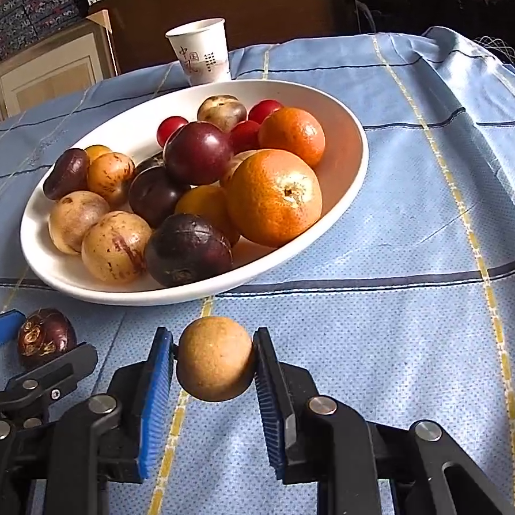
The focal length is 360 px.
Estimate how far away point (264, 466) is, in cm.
12.9
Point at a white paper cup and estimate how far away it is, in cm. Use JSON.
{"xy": [200, 50], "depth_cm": 36.8}
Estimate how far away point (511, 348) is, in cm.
12.2
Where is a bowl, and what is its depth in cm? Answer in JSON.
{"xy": [349, 167], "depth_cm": 20.0}
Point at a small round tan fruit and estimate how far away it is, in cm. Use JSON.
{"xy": [215, 359], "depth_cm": 10.7}
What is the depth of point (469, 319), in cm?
14.3
